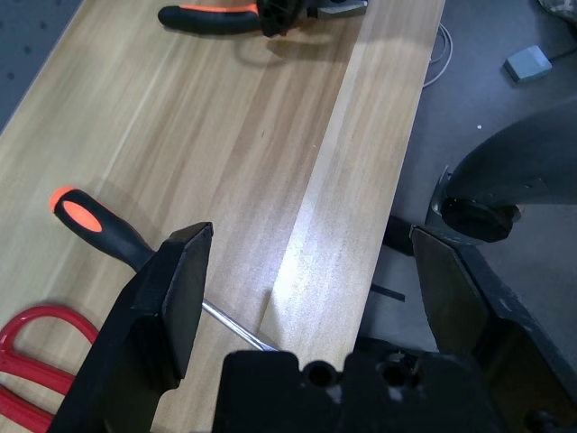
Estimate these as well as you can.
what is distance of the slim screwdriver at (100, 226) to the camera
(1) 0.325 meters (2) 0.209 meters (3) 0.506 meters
2
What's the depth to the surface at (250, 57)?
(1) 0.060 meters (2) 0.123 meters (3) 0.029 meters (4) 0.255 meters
4
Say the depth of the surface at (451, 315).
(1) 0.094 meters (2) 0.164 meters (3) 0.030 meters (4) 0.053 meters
1
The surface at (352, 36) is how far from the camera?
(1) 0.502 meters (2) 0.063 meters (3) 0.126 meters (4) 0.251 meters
4
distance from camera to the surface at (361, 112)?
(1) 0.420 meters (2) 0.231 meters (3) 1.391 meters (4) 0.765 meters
2
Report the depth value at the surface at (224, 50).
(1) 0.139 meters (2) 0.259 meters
2
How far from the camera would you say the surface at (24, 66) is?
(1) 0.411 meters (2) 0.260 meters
2
